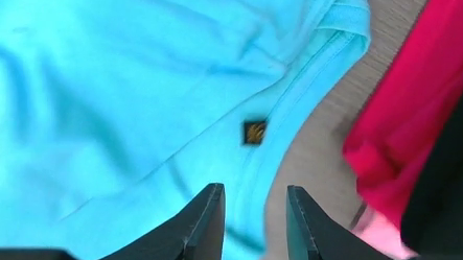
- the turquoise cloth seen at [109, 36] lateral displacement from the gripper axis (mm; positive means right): -92
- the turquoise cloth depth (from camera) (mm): 253
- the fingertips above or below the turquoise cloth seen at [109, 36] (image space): below
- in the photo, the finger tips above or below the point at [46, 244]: above
